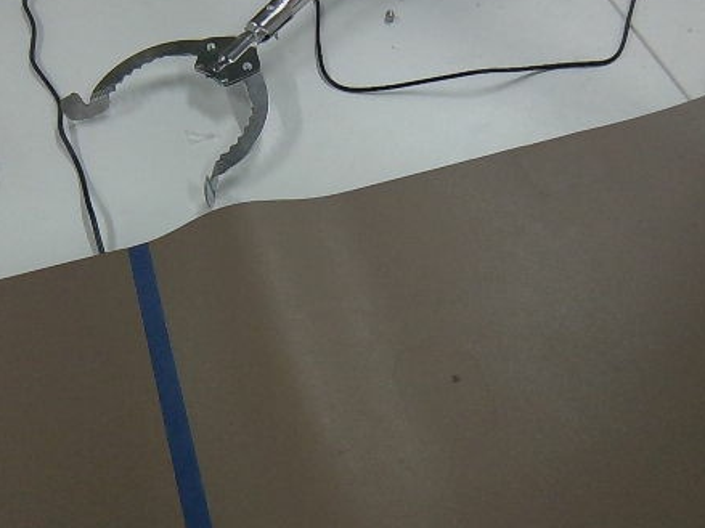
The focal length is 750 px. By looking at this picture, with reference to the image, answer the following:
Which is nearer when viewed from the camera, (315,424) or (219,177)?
(315,424)

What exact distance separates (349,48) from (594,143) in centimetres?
26.9

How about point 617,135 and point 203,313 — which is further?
point 617,135

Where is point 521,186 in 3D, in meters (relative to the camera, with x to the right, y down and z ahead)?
(0.087, -0.039, 0.387)

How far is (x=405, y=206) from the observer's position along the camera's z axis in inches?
14.96

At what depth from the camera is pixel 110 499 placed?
29.5cm

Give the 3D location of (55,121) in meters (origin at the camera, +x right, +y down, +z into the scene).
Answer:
(-0.222, -0.106, 0.567)

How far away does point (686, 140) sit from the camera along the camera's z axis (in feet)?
1.324

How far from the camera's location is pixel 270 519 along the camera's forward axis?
0.290m

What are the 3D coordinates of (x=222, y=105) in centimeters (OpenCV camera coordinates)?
(-9.8, -12.0, 57.4)

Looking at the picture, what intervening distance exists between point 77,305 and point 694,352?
28.2 cm

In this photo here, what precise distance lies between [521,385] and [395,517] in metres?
0.080

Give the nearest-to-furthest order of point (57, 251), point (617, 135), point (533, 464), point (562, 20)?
point (533, 464) → point (617, 135) → point (57, 251) → point (562, 20)

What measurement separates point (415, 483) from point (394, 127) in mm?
326

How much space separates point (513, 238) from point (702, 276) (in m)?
0.090

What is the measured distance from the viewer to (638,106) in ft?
1.884

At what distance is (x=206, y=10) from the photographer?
64.0 centimetres

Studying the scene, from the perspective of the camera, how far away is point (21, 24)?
0.631 metres

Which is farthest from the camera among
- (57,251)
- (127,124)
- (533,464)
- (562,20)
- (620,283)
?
(562,20)

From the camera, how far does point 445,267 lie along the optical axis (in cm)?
35.9

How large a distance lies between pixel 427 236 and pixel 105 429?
0.174 meters

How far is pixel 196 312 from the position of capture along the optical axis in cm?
34.5

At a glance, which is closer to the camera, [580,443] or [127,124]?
[580,443]
